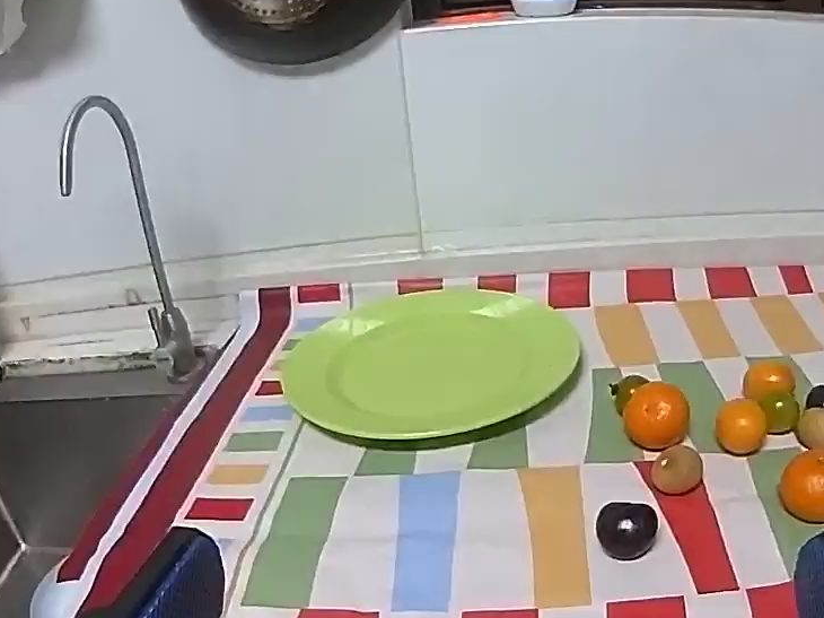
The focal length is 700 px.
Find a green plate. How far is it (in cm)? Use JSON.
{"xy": [445, 362], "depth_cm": 52.2}
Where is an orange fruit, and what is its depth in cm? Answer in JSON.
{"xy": [821, 479], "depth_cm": 33.1}
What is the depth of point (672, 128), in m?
0.59
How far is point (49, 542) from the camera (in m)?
0.63
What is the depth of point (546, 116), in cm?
58.3
